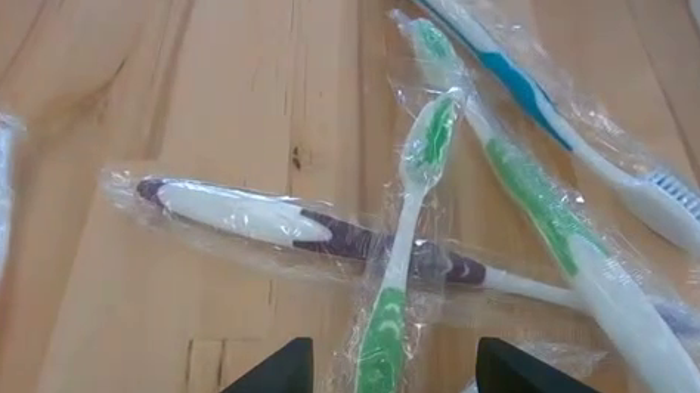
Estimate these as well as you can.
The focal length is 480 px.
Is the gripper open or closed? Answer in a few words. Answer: The gripper is open.
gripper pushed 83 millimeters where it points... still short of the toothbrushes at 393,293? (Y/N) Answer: N
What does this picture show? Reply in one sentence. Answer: Several toothbrushes in clear plastic wrappers lie on a wooden surface, with the dark fingers of a gripper at the bottom edge.
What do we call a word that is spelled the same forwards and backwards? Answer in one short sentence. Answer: It is called a palindrome.
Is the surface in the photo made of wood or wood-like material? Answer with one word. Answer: Yes
